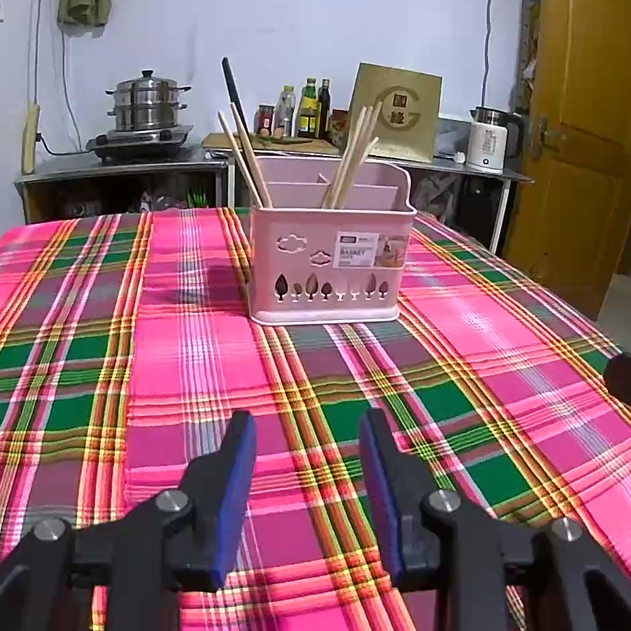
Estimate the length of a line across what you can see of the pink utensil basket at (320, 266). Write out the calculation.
True size ≈ 13.9 cm
Edges: (252, 239), (408, 242)
Size in pixels = sqrt((408 - 252)^2 + (242 - 239)^2) = 156 px
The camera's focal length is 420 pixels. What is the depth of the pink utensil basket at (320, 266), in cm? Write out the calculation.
Distance from the camera = focal length * true size / size in pixels = 420 * 13.9 / 156 = 37.4 cm
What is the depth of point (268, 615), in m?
0.157
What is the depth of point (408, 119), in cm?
122.4
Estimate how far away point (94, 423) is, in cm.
25.1
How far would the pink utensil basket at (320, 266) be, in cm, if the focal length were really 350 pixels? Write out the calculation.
Distance from the camera = focal length * true size / size in pixels = 350 * 13.9 / 156 = 31.2 cm
